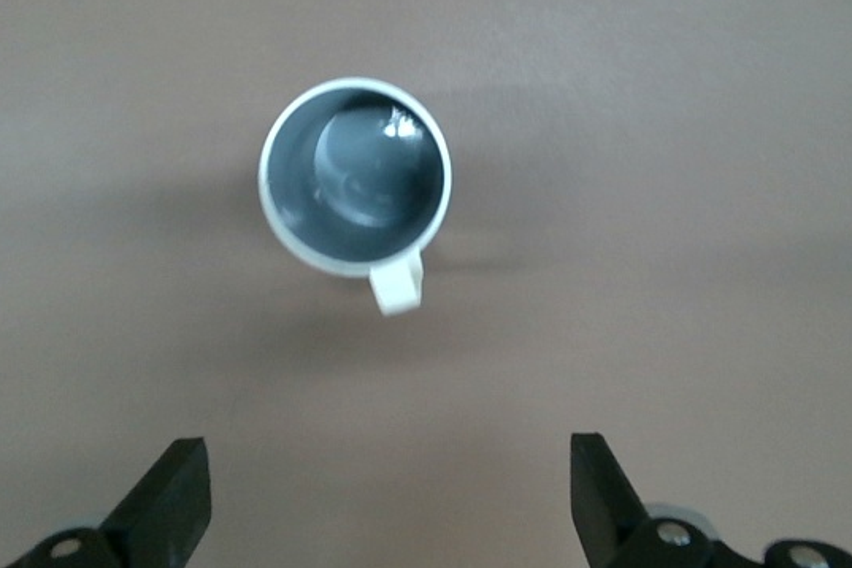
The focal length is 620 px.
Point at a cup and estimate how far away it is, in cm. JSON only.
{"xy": [354, 168], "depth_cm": 35.7}
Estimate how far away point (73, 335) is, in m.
0.377
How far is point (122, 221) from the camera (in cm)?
36.6
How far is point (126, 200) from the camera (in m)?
0.364
